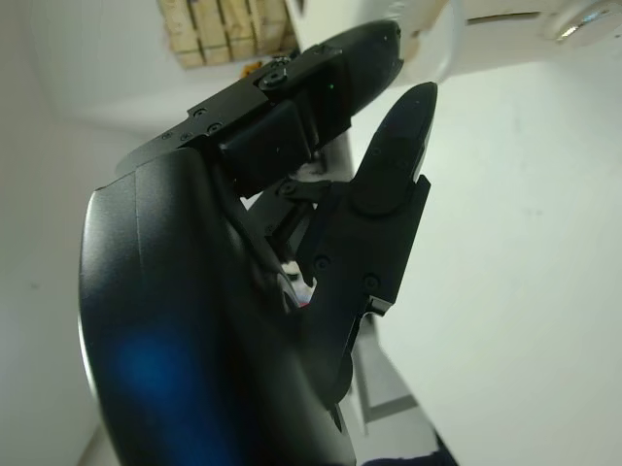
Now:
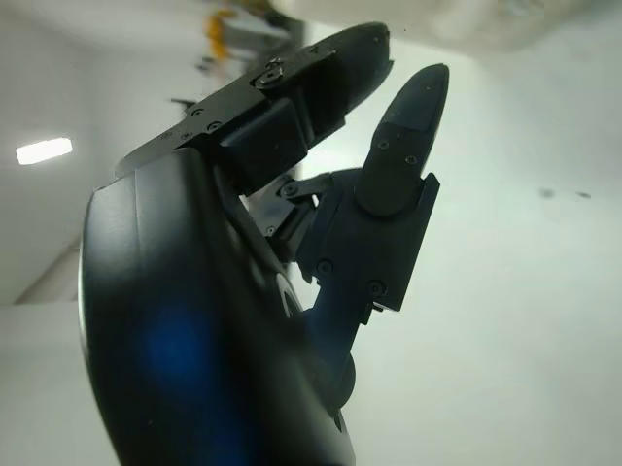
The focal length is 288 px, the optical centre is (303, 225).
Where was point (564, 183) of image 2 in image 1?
out of view
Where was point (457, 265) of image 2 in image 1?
[585, 291]
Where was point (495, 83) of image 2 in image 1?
[575, 81]
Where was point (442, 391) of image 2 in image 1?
[597, 436]
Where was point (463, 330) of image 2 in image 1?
[611, 366]
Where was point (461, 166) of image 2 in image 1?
[558, 177]
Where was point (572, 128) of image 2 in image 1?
out of view
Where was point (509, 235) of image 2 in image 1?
out of view
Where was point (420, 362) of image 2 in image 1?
[562, 404]
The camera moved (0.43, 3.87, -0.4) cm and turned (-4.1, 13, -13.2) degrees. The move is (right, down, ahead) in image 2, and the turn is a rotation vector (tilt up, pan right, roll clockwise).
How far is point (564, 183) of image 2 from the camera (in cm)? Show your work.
Same point in image 1: out of view, so can't triangulate
Depth: about 19.3 cm
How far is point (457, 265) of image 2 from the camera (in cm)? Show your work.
Same point in image 1: (585, 291)
Lens distortion: small
With the camera's turn undone = (585, 291) rotated by (4.1, -13, 13.2) degrees = (460, 306)
Parallax in y = 306 - 265 = 41 px
Pixels from centre = 306 - 225 = 81 px
Depth = (focal length * move down - pixels from centre * move ahead) / parallax = (288 * 3.87 - 81 * (-0.4)) / 41 = (1114.56 - (-32.4)) / 41 = 1146.96 / 41 = 28.0 cm
